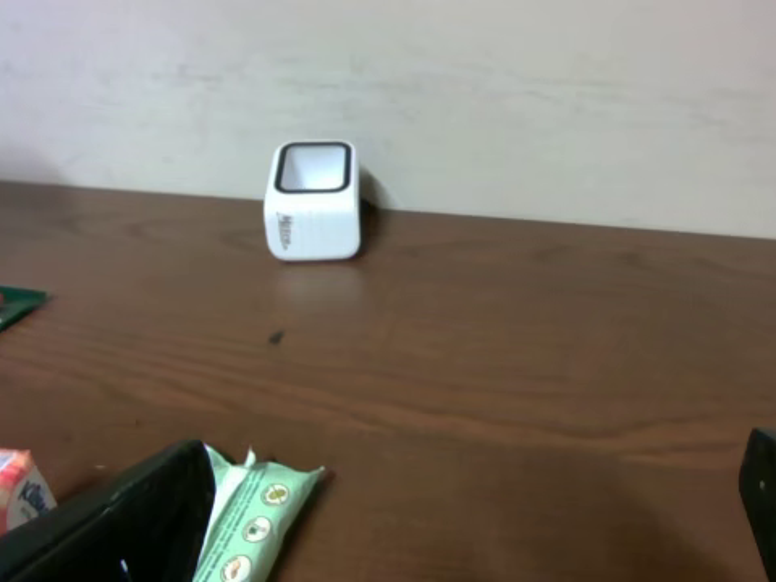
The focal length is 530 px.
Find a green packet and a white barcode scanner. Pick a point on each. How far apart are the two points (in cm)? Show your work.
Green packet: pixel (265, 490), depth: about 25.5 cm
White barcode scanner: pixel (312, 199), depth: about 48.7 cm
Difference in the image plane: about 18.7 cm
Depth difference = 48.7 - 25.5 = 23.2 cm
Straight-line distance = sqrt(difference in the image plane^2 + depth difference^2) = sqrt(18.7^2 + 23.2^2) = 29.8 cm
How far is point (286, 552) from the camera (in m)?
0.26
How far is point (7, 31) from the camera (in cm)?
59.1
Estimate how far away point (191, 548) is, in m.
0.09
